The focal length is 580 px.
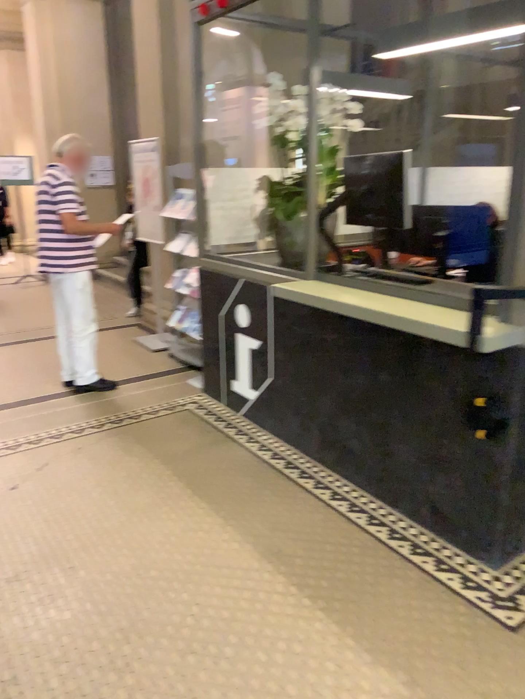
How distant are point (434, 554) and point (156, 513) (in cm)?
125

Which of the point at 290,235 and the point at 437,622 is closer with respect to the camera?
the point at 437,622

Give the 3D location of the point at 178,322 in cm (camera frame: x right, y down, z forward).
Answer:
(-73, -22, 495)

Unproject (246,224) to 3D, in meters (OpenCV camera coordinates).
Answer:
(-0.12, -0.84, 3.93)

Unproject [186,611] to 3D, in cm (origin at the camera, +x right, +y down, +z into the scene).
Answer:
(-28, 95, 209)

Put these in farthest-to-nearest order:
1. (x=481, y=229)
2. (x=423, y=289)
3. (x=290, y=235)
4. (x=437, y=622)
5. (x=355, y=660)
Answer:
(x=481, y=229) > (x=290, y=235) > (x=423, y=289) > (x=437, y=622) > (x=355, y=660)

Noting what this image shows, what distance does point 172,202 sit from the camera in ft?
15.7

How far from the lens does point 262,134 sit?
4.41 m

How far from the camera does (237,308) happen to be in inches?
143

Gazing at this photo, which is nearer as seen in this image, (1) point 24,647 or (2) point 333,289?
(1) point 24,647

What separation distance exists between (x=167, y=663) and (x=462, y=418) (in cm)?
139

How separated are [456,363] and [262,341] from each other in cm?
144

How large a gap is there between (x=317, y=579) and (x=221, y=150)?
11.2 feet

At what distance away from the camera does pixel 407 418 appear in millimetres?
2559

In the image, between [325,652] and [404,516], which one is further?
[404,516]

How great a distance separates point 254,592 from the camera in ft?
7.15

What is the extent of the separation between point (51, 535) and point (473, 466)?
1.81m

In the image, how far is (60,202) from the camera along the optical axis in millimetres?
3871

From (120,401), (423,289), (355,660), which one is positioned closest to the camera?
(355,660)

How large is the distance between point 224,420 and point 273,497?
97 cm

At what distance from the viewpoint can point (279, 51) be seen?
4.31m

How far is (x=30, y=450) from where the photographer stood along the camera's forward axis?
3355mm

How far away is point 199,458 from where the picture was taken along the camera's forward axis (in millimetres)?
3238
